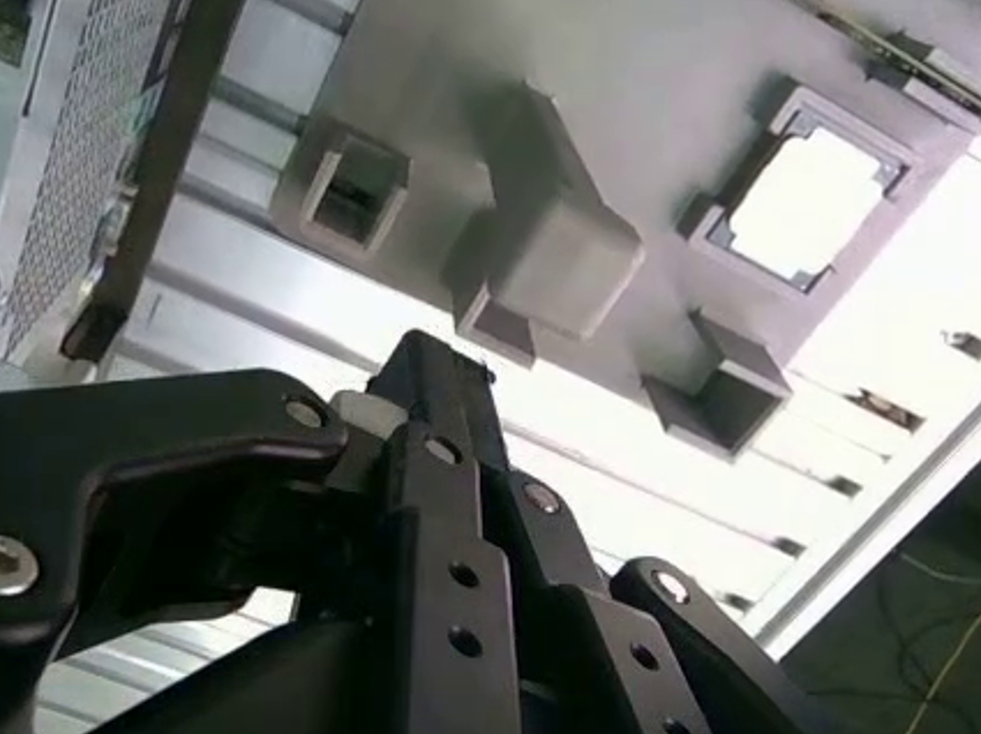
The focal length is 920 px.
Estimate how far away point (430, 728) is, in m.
0.071
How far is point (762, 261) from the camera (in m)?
0.341
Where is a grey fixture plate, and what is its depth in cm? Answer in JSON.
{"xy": [668, 61], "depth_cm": 31.9}
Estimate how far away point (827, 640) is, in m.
1.564
